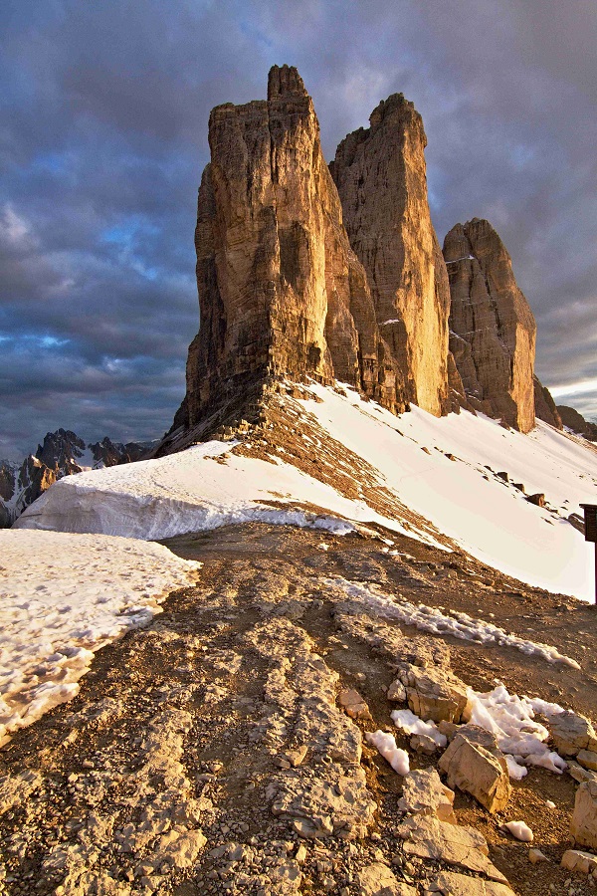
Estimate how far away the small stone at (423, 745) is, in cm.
342.0
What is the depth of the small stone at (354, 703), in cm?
386.9
